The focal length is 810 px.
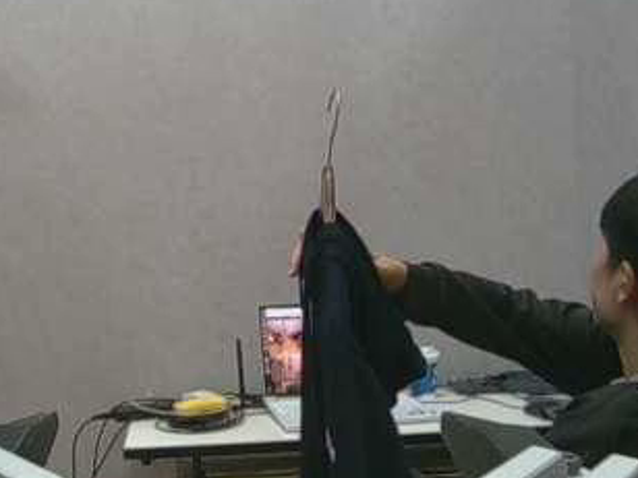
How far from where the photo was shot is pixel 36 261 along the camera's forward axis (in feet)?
6.88

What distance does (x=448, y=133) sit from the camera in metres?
2.29

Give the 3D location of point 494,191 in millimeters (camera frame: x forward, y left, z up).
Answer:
(2313, -473, 132)

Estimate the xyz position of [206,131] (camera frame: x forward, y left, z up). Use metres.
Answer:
(2.182, 0.308, 0.293)

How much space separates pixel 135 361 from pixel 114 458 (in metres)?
0.26

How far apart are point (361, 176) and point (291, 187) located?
0.20 meters

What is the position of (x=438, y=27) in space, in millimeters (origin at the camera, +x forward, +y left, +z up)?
(2297, -322, 584)

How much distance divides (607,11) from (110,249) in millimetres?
1420

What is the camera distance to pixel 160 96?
85.16 inches

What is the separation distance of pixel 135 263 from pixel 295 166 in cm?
50.6

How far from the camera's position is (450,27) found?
7.554 feet

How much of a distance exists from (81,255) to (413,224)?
35.60 inches

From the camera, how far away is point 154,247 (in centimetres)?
215.1

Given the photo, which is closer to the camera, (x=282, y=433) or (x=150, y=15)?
(x=282, y=433)

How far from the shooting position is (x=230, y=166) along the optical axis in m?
2.19

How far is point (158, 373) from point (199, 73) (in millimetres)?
821

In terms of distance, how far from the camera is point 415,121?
228.0 cm

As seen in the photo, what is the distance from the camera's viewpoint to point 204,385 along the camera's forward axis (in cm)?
216.4

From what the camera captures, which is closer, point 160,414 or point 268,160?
point 160,414

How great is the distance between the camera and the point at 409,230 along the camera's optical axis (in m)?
2.27

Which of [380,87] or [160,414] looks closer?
[160,414]
